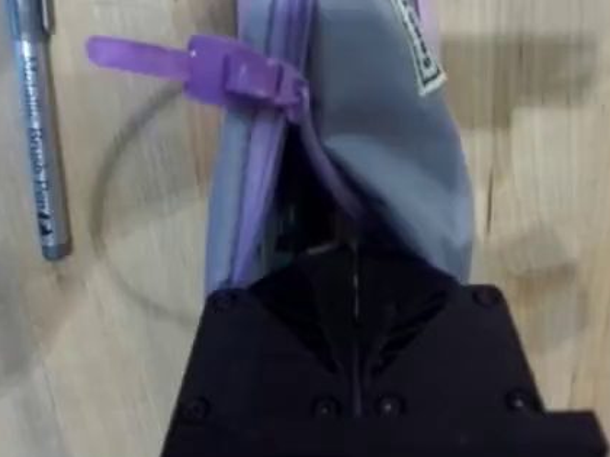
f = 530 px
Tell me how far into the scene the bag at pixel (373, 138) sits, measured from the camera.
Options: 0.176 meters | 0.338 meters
0.176 meters
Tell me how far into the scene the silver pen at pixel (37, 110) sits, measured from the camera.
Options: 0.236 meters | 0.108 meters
0.236 meters
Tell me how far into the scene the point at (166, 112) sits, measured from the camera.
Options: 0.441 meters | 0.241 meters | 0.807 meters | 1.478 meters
0.241 meters
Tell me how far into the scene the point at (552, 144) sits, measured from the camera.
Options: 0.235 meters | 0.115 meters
0.235 meters
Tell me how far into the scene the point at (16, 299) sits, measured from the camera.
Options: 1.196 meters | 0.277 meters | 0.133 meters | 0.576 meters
0.277 meters
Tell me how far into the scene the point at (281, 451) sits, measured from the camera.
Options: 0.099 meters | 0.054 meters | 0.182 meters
0.099 meters
